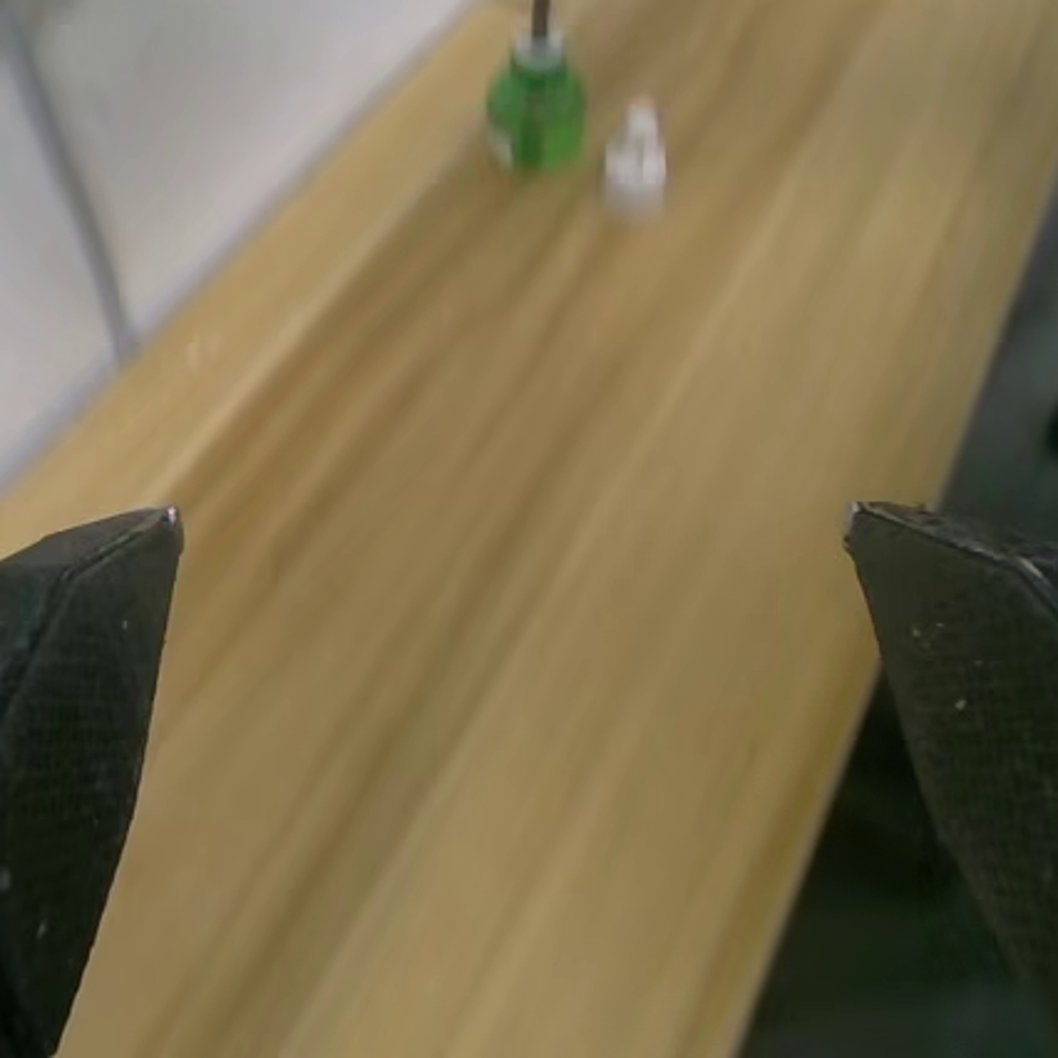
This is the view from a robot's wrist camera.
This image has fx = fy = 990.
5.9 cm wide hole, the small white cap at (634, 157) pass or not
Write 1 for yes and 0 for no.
1
